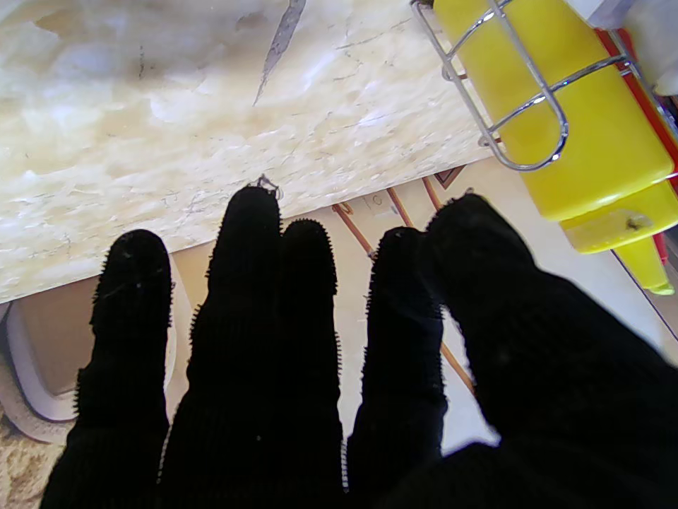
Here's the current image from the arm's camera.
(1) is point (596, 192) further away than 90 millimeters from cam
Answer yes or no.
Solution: Yes.
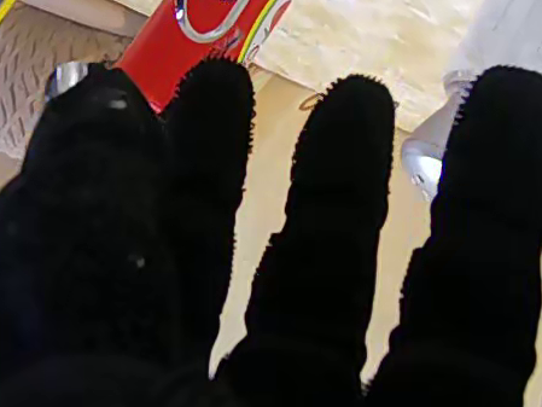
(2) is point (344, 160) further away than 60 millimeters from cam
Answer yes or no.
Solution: Yes.
